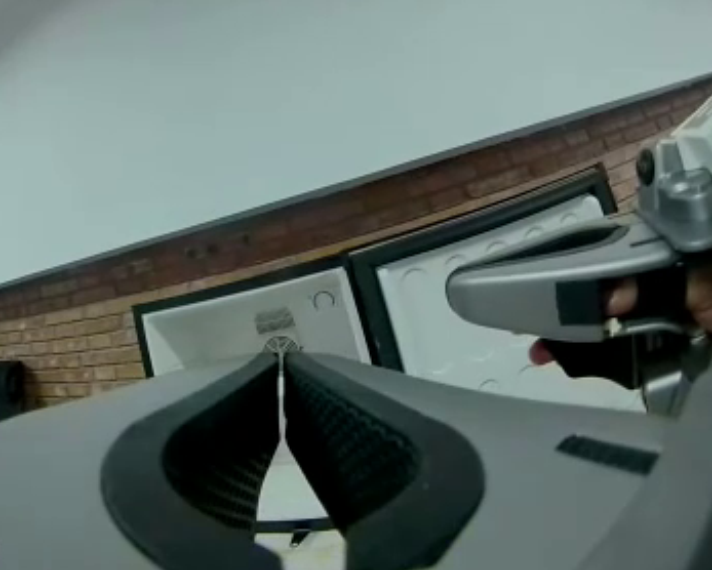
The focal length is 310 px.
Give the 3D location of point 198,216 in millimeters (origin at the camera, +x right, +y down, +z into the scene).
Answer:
(-427, -177, 753)

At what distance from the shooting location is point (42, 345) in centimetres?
87.8

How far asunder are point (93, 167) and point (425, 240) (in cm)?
103.3

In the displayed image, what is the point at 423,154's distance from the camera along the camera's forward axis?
2.553ft

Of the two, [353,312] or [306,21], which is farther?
[306,21]

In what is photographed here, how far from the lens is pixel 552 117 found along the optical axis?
0.79 metres

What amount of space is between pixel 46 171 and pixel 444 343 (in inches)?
52.29

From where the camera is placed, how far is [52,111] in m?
0.69

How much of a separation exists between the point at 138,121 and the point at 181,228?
41.0 centimetres

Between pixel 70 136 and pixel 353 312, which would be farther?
pixel 70 136

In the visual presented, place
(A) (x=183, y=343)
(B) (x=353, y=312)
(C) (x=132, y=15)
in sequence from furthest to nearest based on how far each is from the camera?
(C) (x=132, y=15), (A) (x=183, y=343), (B) (x=353, y=312)

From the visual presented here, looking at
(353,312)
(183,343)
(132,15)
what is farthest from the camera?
(132,15)

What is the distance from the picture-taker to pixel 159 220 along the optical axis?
74.8cm

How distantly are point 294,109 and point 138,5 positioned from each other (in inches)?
34.56

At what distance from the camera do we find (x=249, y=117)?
743mm

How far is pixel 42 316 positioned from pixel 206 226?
87.7cm

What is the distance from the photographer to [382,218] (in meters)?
0.90

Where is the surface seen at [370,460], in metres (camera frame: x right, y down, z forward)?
(0.005, 0.046, 0.082)

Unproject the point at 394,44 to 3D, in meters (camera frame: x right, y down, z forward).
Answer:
(0.151, -0.695, 0.752)

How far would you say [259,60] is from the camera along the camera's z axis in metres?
0.73

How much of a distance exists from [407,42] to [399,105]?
9.01 inches

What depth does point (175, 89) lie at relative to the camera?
0.72 m
